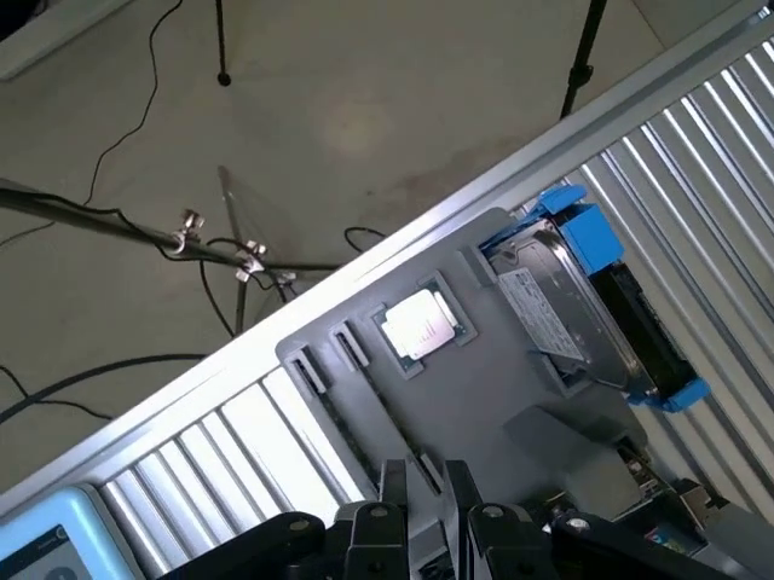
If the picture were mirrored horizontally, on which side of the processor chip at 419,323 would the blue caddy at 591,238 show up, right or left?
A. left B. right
A
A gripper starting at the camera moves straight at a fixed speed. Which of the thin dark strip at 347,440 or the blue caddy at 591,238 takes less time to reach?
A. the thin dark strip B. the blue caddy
B
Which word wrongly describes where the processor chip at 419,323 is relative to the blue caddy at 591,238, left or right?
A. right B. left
A
